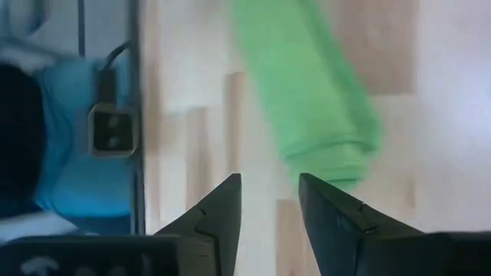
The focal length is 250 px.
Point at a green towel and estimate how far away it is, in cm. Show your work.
Position in the image: (321, 116)
Edge pixels: (263, 105), (352, 70)
Size in the image = √((352 − 263)² + (105 − 70)²) = 96 px
Physical size ≈ 6.8 cm
Distance from the camera = focal length × physical size ÷ size in the image = 250 × 6.8 ÷ 96 = 17.7 cm
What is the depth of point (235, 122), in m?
0.209
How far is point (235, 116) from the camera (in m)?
0.208
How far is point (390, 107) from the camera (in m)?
0.158
